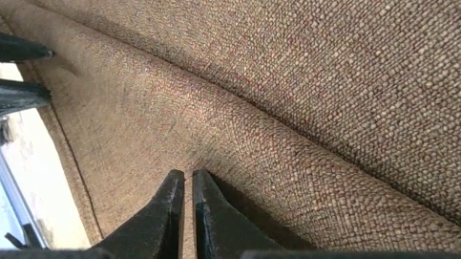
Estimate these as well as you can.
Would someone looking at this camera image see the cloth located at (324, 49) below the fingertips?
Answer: no
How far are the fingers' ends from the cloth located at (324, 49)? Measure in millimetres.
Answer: 73 mm
